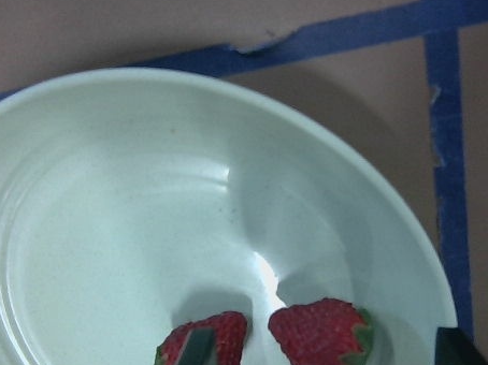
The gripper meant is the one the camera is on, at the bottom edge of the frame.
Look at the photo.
Relative to the gripper's fingertips, the plate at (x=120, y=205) is positioned 7.1 cm left, 4.3 cm up and 2.5 cm forward.
